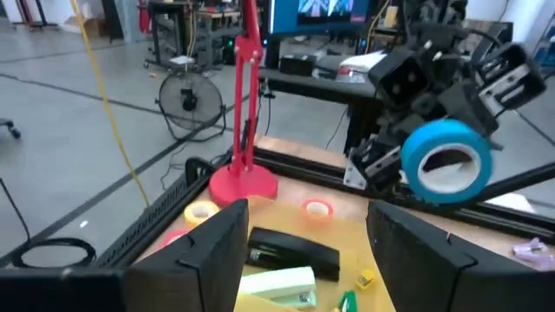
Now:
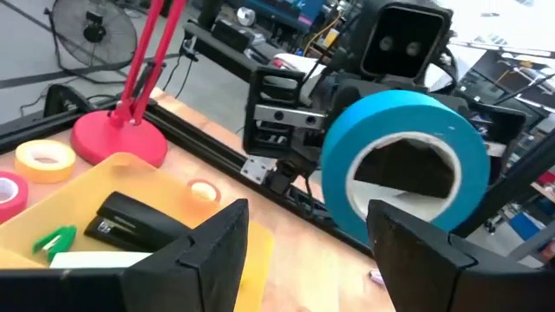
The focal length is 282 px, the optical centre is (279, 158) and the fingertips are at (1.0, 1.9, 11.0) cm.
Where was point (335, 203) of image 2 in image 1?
[418, 189]
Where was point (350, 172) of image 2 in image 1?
[419, 171]
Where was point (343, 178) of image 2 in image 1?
[416, 175]
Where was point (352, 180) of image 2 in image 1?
[422, 173]
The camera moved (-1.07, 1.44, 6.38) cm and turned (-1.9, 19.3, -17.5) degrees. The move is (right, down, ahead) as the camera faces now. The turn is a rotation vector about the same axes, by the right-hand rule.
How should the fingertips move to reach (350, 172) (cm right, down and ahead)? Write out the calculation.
Same point in image 1: (419, 171)
Lens distortion: small
With the camera's turn undone = (419, 171) rotated by (1.9, -19.3, 17.5) degrees = (307, 185)
Parallax in x = 307 - 350 = -43 px
Pixels from centre = 307 - 279 = 28 px
Depth = (focal length * move right - pixels from centre * move ahead) / parallax = (282 * (-1.07) - 28 * 6.38) / (-43) = (-301.74 - 178.64) / (-43) = -480.38 / (-43) = 11.2 cm
Right of the camera = (x - centre x) * depth / focal length = (350 - 279) * 11.2 / 282 = 2.8 cm
Down from the camera = (y - centre y) * depth / focal length = (172 - 158) * 11.2 / 282 = 0.6 cm
Offset = (right, down, depth) - fingertips = (2.8, 0.6, 11.2) - (1.0, 1.9, 11.0) = (1.8, -1.3, 0.2) cm
Would closing now pinch that exact spot? maybe
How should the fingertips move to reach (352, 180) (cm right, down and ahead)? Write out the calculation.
Same point in image 1: (422, 173)
Lens distortion: small
With the camera's turn undone = (422, 173) rotated by (1.9, -19.3, 17.5) degrees = (309, 187)
Parallax in x = 309 - 352 = -43 px
Pixels from centre = 309 - 279 = 30 px
Depth = (focal length * move right - pixels from centre * move ahead) / parallax = (282 * (-1.07) - 30 * 6.38) / (-43) = (-301.74 - 191.4) / (-43) = -493.14 / (-43) = 11.5 cm
Right of the camera = (x - centre x) * depth / focal length = (352 - 279) * 11.5 / 282 = 3.0 cm
Down from the camera = (y - centre y) * depth / focal length = (180 - 158) * 11.5 / 282 = 0.9 cm
Offset = (right, down, depth) - fingertips = (3.0, 0.9, 11.5) - (1.0, 1.9, 11.0) = (2.0, -1.0, 0.5) cm
Would closing now pinch that exact spot? maybe
